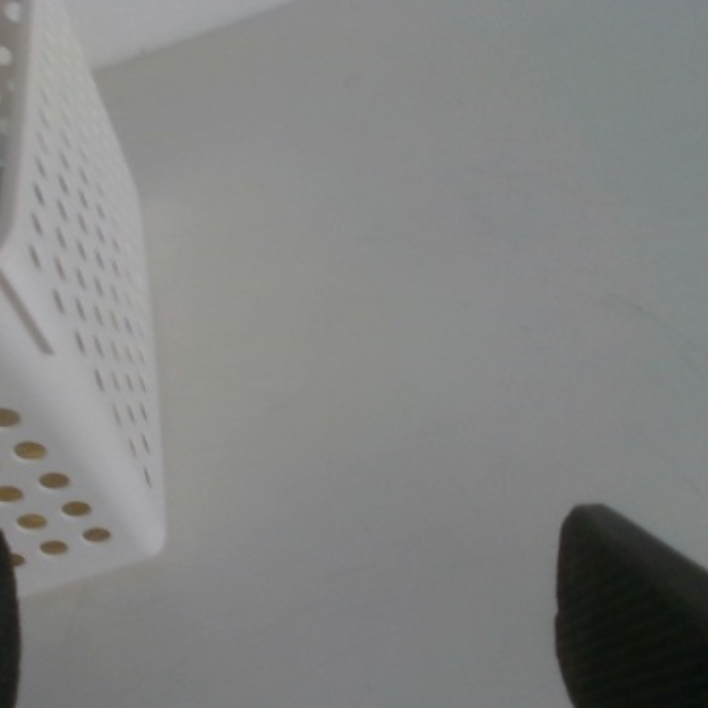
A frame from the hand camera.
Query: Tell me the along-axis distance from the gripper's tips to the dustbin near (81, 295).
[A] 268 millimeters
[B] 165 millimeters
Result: [B]
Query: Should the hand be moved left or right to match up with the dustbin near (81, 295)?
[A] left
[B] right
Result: [A]
